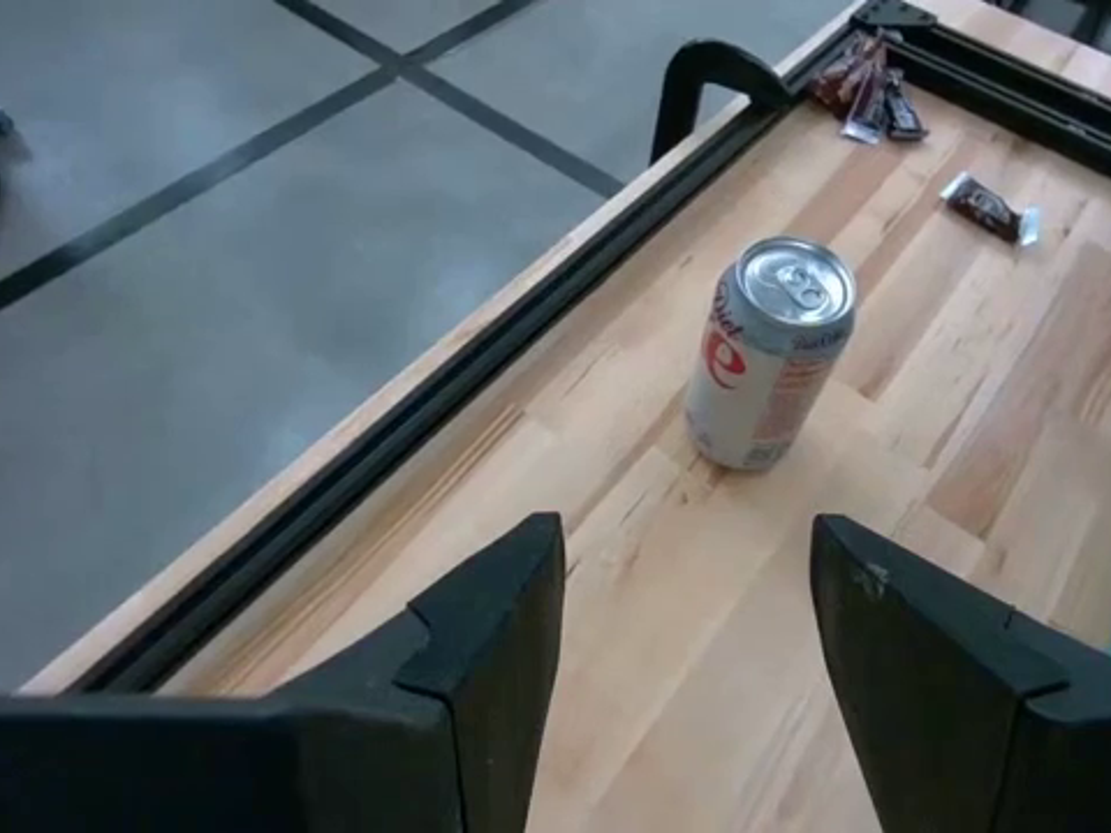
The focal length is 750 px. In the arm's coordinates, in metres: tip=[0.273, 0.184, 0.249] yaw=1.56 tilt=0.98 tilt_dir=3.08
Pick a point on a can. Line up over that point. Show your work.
Can: pixel (778, 322)
Where the gripper would land: (613, 824)
Error right in the image ≈ 0.064 m
Error up in the image ≈ 0.176 m
Image right, in the arm's axes = (cos(yaw), sin(yaw)) = (cos(1.56), sin(1.56)) = (0.011, 1.000)
Image up, in the arm's axes = (-sin(yaw), cos(yaw)) = (-1.000, 0.011)
Move = error right × image right + error up × image up = 0.064 × (0.011, 1.000) + 0.176 × (-1.000, 0.011) = (-0.175, 0.066) m
Goal = tip + move = (0.273, 0.184) + (-0.175, 0.066) = (0.098, 0.250) m
Length of the move = √((-0.175)² + 0.066²) = 0.187 m
Lined up to begin with (within 0.02 m)? 0.187 ≥ 0.02, so no
